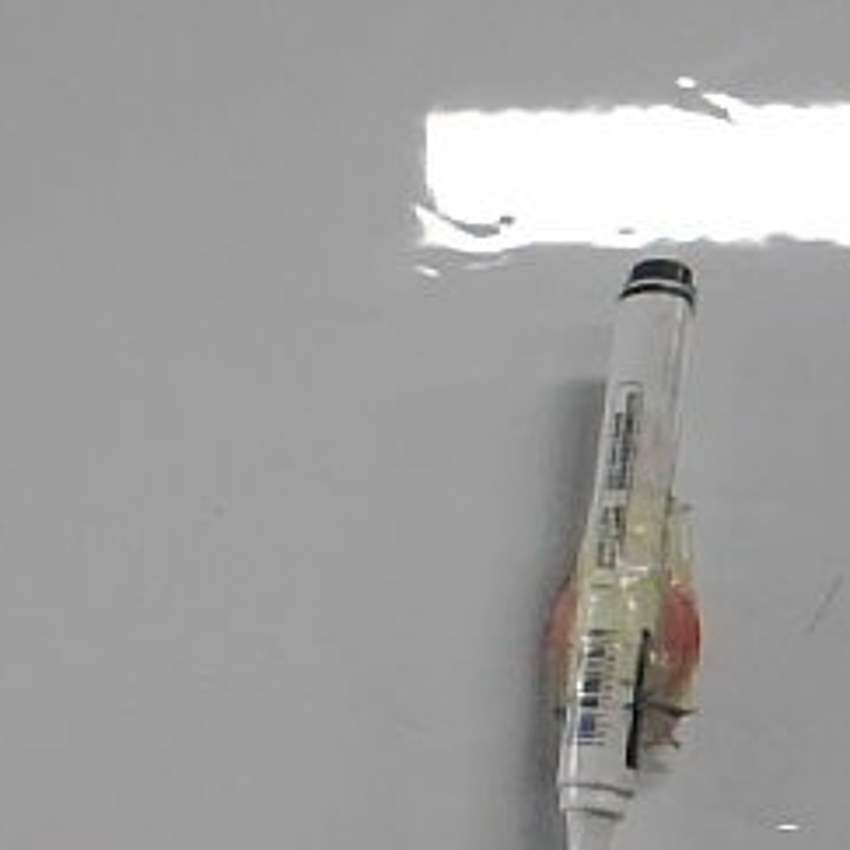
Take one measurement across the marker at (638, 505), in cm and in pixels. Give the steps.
True span ≈ 11.6 cm
Endpoints: (617, 829), (655, 260)
Span in the image = √((655 - 617)² + (829 - 260)²) = 570 px
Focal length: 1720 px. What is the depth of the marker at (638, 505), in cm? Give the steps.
Distance from the camera = focal length · true span / span in the image = 1720 · 11.6 / 570 = 35.0 cm
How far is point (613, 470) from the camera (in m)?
0.345
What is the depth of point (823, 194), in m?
0.388
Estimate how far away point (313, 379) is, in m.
0.377
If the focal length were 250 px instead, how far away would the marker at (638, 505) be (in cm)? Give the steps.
Distance from the camera = focal length · true span / span in the image = 250 · 11.6 / 570 = 5.1 cm
